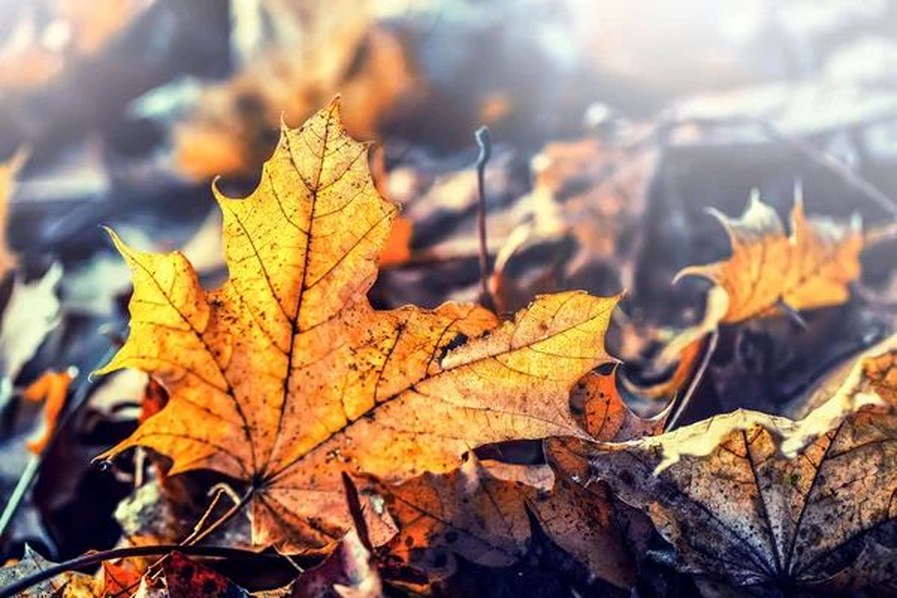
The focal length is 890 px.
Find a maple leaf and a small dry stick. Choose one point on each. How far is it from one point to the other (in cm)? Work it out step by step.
Maple leaf: at (334, 350), depth ≈ 20.0 cm
Small dry stick: at (482, 216), depth ≈ 24.4 cm
Gap across the image ≈ 4.9 cm
Depth gap = 24.4 - 20.0 = 4.4 cm
Total distance = sqrt(gap across the image^2 + depth gap^2) = sqrt(4.9^2 + 4.4^2) = 6.6 cm
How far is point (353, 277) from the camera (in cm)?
19.7
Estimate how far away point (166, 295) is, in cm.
19.3
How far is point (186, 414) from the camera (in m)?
0.20
